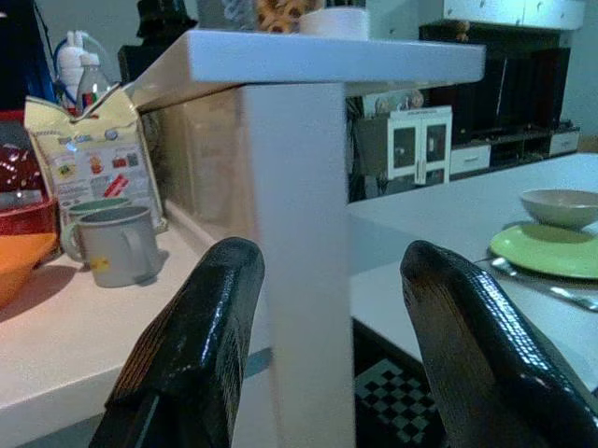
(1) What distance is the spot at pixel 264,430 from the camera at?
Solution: 36.5 centimetres
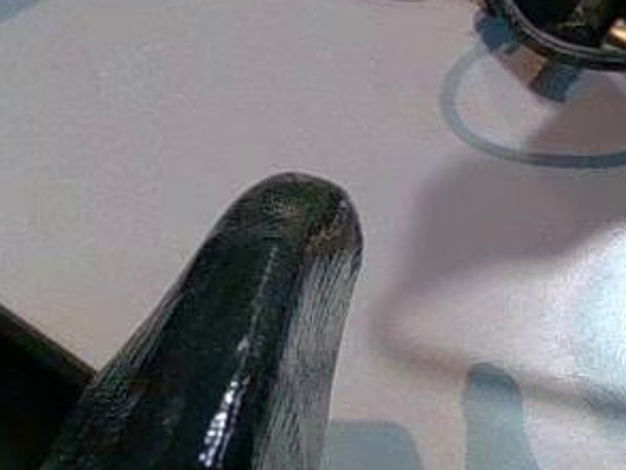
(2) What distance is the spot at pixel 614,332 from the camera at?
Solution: 22.7 centimetres
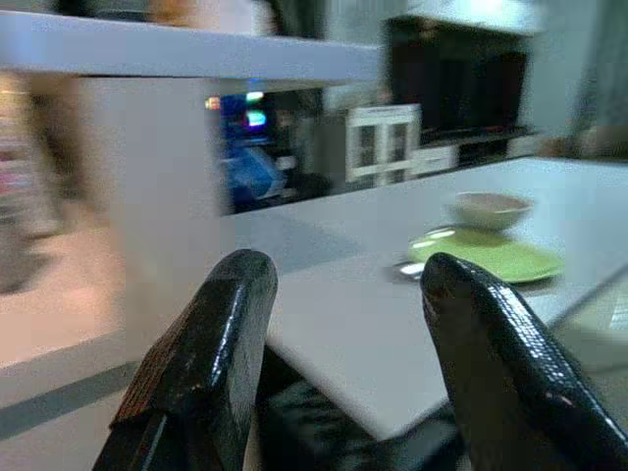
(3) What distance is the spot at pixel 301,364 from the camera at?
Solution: 42.2 centimetres
